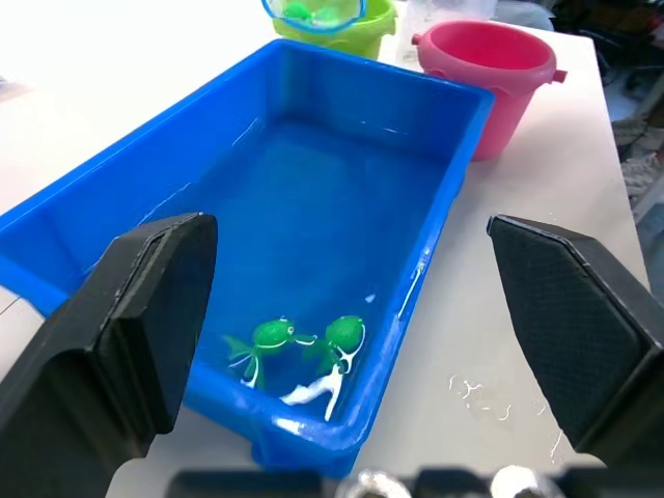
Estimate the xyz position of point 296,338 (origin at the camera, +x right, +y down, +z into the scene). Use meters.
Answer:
(-0.019, 0.051, 0.223)

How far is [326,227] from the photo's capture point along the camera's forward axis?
294 mm

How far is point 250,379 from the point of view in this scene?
0.205 m

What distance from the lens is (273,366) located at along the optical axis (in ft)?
0.695

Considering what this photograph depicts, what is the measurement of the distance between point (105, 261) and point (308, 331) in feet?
0.556

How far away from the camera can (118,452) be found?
65mm

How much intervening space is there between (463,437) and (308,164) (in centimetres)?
23.5

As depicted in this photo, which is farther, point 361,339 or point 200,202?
point 200,202

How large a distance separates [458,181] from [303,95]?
189 millimetres

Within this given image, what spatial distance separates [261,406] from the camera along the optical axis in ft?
0.456

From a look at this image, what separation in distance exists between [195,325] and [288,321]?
0.496ft

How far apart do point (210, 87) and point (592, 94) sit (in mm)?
462

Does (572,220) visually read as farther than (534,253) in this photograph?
Yes

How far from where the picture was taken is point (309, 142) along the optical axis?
368mm

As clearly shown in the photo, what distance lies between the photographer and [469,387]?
8.92 inches

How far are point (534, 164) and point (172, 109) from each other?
0.324m

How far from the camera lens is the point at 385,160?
35.6 centimetres

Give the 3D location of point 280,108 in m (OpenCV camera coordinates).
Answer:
(-0.047, -0.127, 0.376)

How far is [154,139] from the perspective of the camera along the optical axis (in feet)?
0.839

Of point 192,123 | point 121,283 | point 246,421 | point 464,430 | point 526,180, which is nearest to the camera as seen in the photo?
point 121,283

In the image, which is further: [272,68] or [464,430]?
[272,68]

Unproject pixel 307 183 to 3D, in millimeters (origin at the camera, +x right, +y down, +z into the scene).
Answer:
(-19, -51, 331)

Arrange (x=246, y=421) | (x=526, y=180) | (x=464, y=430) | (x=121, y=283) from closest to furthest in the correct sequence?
(x=121, y=283), (x=246, y=421), (x=464, y=430), (x=526, y=180)
